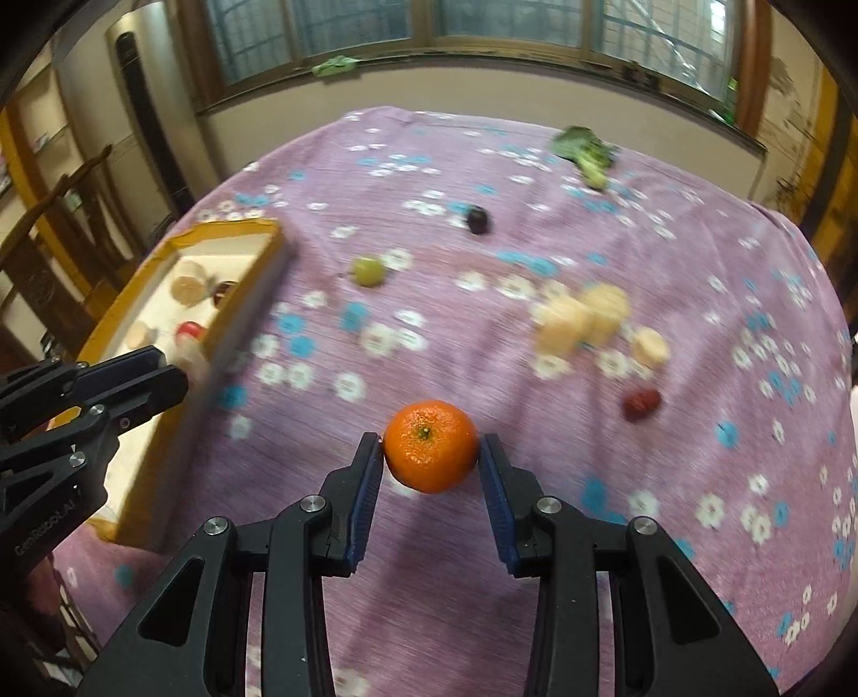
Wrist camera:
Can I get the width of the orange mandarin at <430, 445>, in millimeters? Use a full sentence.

The physical width of the orange mandarin at <430, 445> comes out to 34 millimeters.

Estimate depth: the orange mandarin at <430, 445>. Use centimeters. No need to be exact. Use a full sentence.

The distance from the camera to the orange mandarin at <430, 445> is 11 centimeters.

